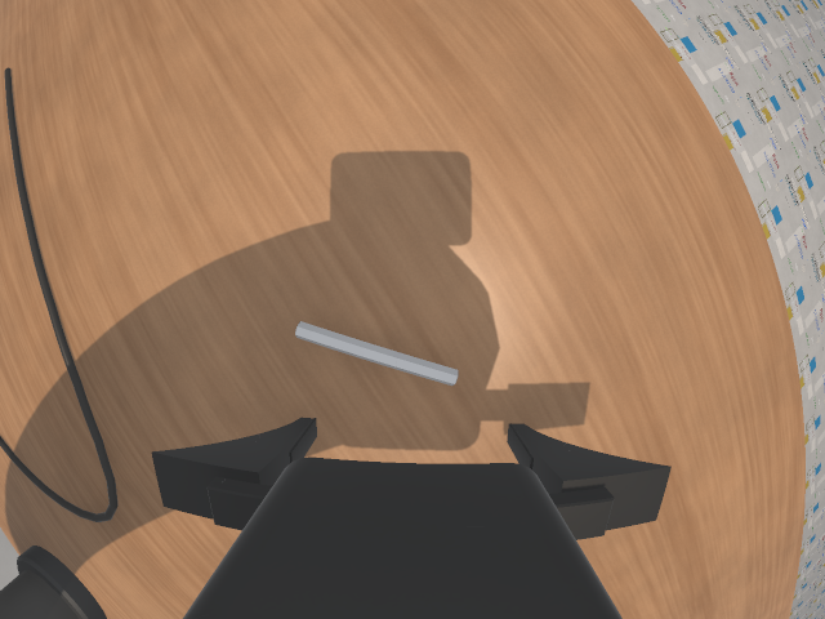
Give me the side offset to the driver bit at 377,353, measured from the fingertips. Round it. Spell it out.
Left one centimetre.
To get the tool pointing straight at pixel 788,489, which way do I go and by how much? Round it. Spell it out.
Right twenty-four centimetres / down seven centimetres.
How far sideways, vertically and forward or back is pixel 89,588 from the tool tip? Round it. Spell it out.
Left twenty-three centimetres / down sixteen centimetres / forward one centimetre.
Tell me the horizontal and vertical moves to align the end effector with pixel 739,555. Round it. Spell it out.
Right twenty-one centimetres / down eleven centimetres.
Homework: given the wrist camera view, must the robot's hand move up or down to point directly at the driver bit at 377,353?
Up.
